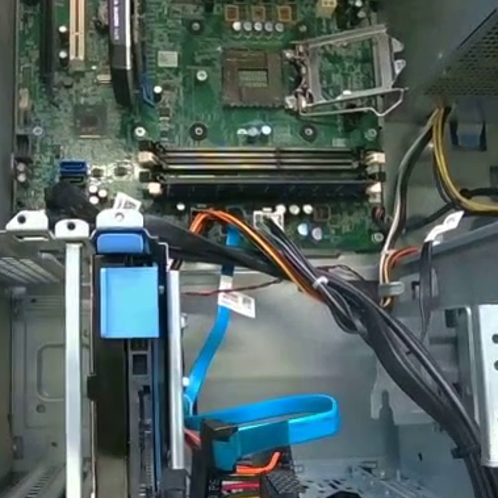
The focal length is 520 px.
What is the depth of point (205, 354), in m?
0.283
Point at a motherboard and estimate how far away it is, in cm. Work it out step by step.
Location: (167, 83)
Edge pixels: (17, 112), (377, 112)
Span in the image = 377 - 17 = 360 px
Physical span ≈ 24.1 cm
Depth = focal length · physical span / span in the image = 520 · 24.1 / 360 = 34.8 cm
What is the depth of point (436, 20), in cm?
29.5
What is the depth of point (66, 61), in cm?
33.9
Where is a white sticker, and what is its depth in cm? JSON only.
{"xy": [121, 197], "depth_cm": 26.4}
